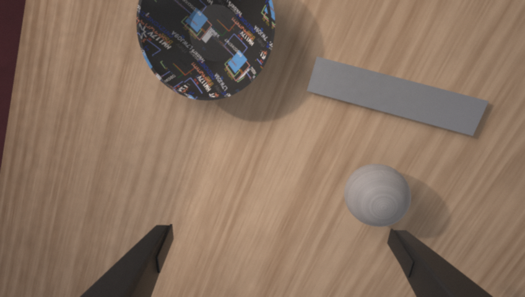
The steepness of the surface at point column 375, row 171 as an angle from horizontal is 70 deg.
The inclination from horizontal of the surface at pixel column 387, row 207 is 8 deg.
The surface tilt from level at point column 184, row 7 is 40 deg.
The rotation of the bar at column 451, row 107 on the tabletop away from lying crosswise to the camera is 15 deg.
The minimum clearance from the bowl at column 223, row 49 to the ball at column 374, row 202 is 111mm.
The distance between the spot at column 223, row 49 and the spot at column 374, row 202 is 176mm.
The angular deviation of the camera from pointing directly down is 16 deg.
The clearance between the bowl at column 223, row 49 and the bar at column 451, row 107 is 44mm.
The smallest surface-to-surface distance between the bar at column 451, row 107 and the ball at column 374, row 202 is 43mm.
